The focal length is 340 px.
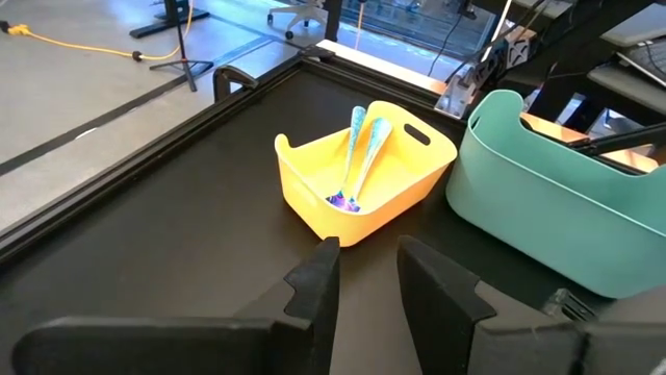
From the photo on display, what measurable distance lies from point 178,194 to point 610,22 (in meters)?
0.544

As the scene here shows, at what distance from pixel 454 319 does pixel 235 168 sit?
402 millimetres

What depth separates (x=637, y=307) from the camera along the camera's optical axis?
380mm

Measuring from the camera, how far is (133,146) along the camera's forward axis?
1616 mm

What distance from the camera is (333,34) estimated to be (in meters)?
2.128

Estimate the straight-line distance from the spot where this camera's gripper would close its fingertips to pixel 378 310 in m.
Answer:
0.233

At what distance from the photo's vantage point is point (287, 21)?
2.990m

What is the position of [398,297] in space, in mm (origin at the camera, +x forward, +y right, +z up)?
(335, 62, -106)

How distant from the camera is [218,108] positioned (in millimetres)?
495

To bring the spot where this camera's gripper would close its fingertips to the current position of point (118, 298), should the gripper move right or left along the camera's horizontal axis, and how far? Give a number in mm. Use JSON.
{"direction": "left", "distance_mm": 201}

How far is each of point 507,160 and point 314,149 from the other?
0.713ft

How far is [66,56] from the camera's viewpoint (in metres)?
2.082

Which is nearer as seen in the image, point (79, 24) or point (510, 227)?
point (510, 227)

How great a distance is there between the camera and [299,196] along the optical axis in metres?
0.355

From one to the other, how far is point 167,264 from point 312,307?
309mm

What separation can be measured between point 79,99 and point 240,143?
6.180 feet

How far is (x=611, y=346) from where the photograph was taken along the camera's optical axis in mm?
35

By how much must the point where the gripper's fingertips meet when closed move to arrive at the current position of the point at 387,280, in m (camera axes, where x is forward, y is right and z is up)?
(0.238, 0.043, -0.074)

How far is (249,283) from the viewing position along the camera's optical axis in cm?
32.1

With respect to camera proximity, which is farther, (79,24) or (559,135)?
(79,24)

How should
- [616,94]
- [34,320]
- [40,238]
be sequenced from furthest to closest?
[616,94]
[40,238]
[34,320]

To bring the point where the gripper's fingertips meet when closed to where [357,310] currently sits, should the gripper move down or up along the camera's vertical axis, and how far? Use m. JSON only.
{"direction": "down", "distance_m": 0.094}

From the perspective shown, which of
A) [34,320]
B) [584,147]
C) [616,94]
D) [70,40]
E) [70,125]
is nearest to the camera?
[34,320]

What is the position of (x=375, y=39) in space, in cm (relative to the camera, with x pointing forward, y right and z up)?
(299.3, 34.8, 135.5)

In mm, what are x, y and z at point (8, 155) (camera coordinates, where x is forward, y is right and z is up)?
(1463, -1436, 155)

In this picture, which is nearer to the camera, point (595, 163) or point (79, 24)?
point (595, 163)

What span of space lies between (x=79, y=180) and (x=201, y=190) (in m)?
1.389
